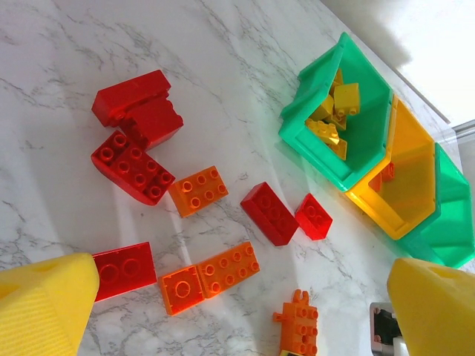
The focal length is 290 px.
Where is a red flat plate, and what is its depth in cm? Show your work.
Pixel: (124, 269)
Edge pixels: (117, 249), (127, 292)
Size in the image = √((127 - 117)² + (292 - 249)²) = 44 px
Actual size ≈ 3.1 cm
Distance = focal length × actual size / size in the image = 290 × 3.1 / 44 = 20.4 cm
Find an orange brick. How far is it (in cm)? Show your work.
Pixel: (198, 190)
Edge pixels: (174, 202), (221, 179)
Size in the image = √((221 - 174)² + (202 - 179)²) = 52 px
Actual size ≈ 5.0 cm
Distance = focal length × actual size / size in the image = 290 × 5.0 / 52 = 27.9 cm
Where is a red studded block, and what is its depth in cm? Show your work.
Pixel: (134, 167)
Edge pixels: (101, 144), (163, 194)
Size in the image = √((163 - 101)² + (194 - 144)²) = 80 px
Actual size ≈ 6.3 cm
Distance = focal length × actual size / size in the image = 290 × 6.3 / 80 = 22.8 cm
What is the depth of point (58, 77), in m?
0.24
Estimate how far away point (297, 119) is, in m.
0.33
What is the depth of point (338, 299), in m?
0.35
